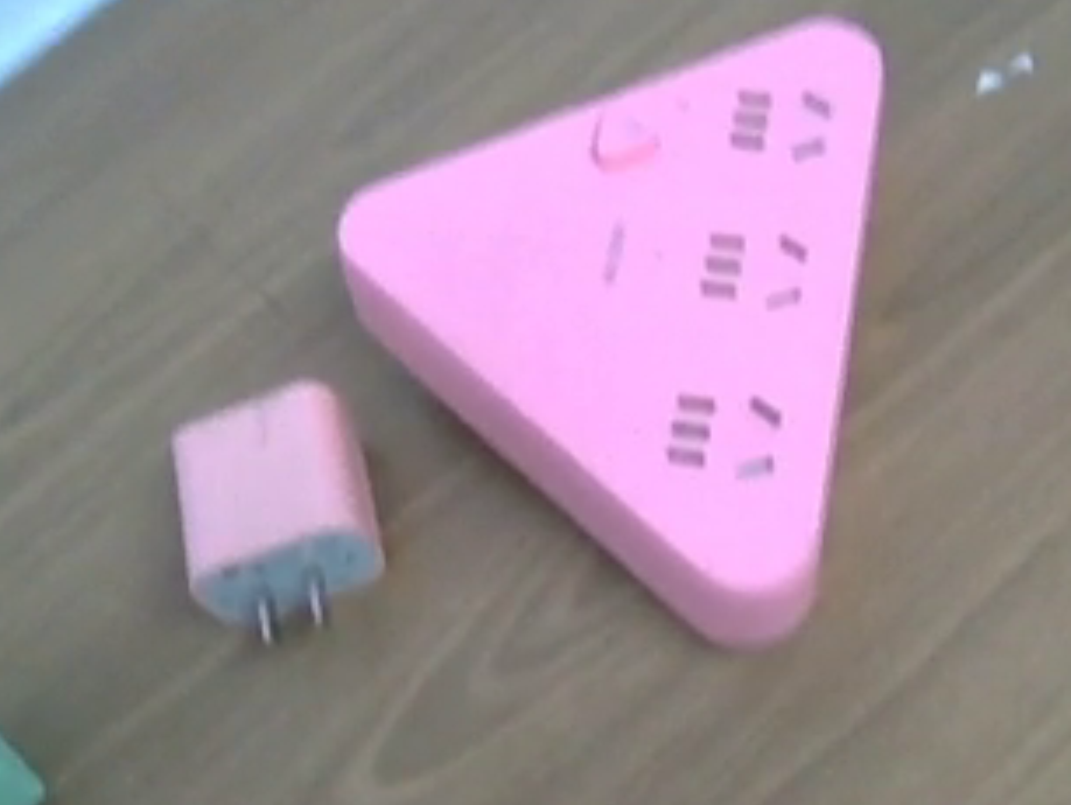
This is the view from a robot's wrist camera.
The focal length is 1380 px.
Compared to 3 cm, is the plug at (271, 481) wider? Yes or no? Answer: Yes.
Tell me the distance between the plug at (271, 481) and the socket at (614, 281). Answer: 8.9 cm.
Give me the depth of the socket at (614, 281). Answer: 29.7 cm.
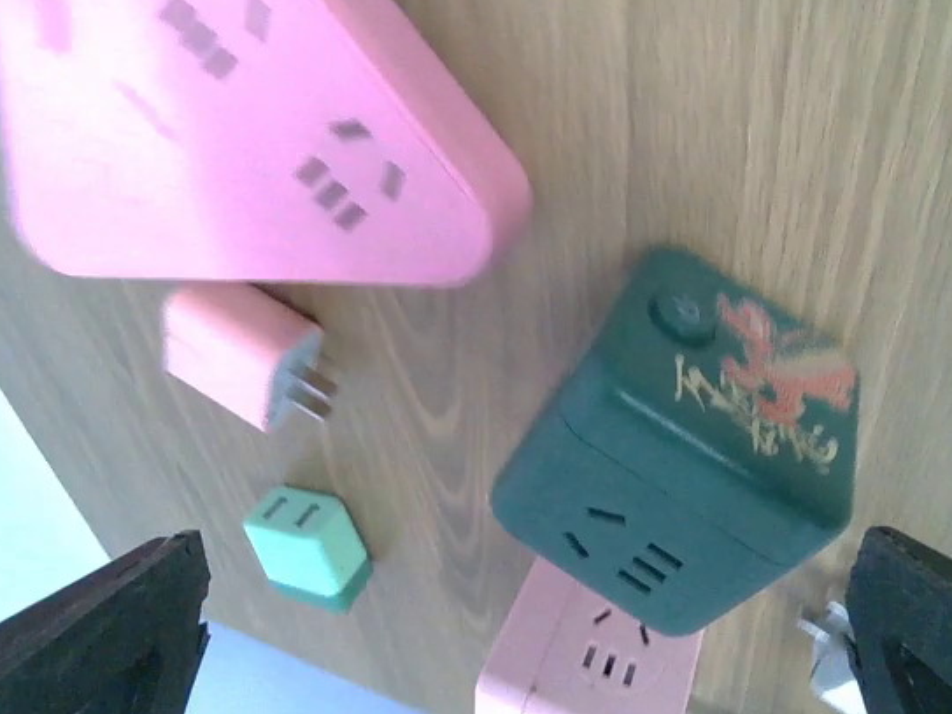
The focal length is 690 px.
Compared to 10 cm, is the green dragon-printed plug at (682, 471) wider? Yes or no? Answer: No.
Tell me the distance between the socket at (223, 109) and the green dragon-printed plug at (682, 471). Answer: 12.3 cm.
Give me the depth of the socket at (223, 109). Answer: 15.1 cm.
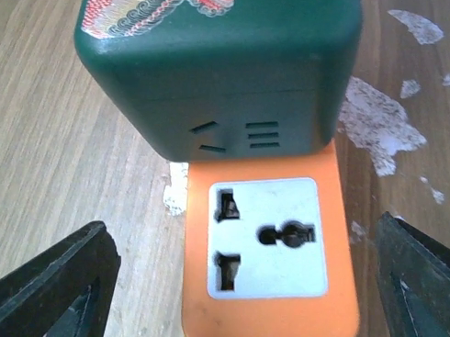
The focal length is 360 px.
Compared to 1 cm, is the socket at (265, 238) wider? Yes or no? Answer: Yes.
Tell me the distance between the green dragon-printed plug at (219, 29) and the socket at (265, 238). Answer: 6.6 cm.
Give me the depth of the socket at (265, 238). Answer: 10.5 cm.
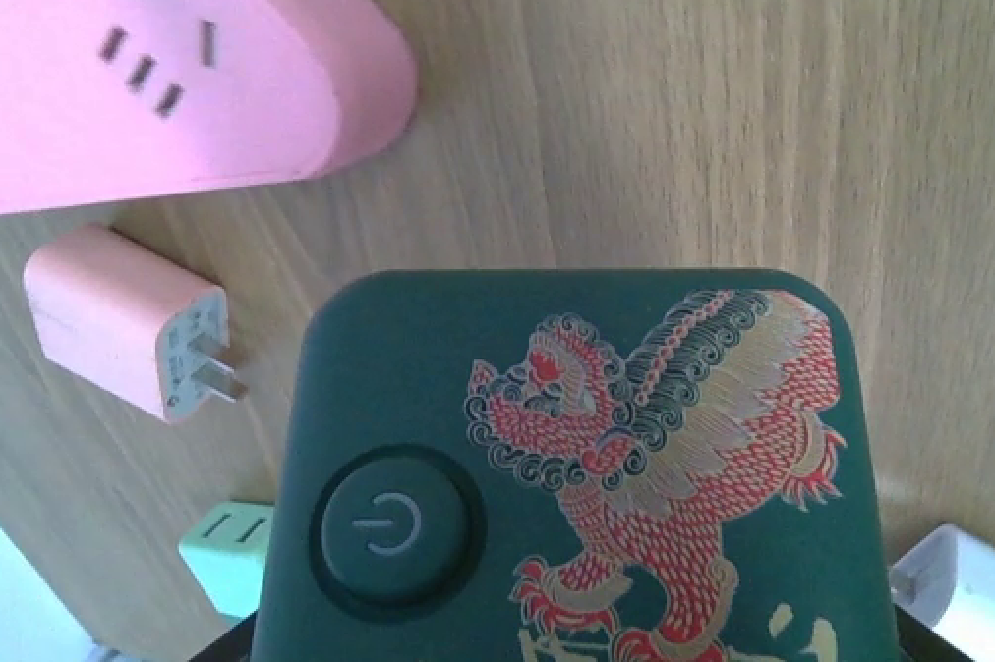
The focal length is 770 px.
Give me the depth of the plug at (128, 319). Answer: 19.4 cm.
